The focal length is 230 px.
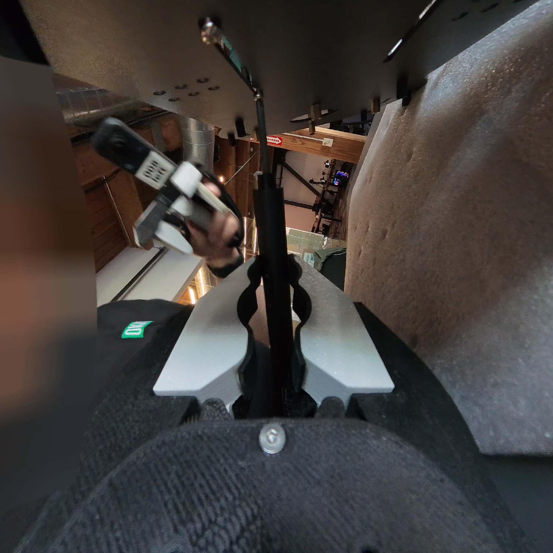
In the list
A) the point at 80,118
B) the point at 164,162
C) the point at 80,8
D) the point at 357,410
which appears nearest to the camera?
the point at 80,8

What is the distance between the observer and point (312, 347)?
7.6 centimetres

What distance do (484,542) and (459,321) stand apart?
0.178ft

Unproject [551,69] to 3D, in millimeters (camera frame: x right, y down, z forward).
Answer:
(76, -57, 64)

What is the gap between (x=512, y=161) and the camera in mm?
70

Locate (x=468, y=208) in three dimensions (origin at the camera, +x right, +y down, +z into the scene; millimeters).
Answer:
(70, -24, 84)

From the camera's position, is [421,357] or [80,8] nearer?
[80,8]

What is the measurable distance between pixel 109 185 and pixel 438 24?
329.8 cm

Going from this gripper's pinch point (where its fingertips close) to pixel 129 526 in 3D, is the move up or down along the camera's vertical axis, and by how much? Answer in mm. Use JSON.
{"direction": "down", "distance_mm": 55}

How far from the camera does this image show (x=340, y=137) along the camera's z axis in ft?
9.478

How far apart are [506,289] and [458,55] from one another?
13.3 cm

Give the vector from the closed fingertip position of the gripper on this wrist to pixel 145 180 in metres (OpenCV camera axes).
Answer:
(-0.168, -0.111, 0.147)

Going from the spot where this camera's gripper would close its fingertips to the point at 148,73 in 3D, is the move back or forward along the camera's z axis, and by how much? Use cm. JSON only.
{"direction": "back", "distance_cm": 8.8}

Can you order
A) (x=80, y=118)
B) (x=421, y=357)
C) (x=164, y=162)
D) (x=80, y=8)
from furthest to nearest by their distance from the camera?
(x=80, y=118) > (x=164, y=162) > (x=421, y=357) > (x=80, y=8)

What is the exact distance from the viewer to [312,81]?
0.099 m

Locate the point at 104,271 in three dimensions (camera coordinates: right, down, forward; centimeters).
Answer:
(-210.8, -5.8, 283.8)

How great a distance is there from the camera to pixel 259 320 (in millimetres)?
326

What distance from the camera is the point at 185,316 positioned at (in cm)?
8.8

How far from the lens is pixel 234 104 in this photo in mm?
106

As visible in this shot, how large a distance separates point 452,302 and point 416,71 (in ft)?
0.391

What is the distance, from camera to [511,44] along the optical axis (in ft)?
0.269

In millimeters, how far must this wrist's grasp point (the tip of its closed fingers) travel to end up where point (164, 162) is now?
244

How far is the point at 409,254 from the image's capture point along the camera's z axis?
120mm

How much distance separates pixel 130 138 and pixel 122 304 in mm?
246

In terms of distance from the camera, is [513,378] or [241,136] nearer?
[513,378]

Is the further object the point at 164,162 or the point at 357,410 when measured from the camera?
the point at 164,162

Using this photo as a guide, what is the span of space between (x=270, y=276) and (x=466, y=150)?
0.331 feet
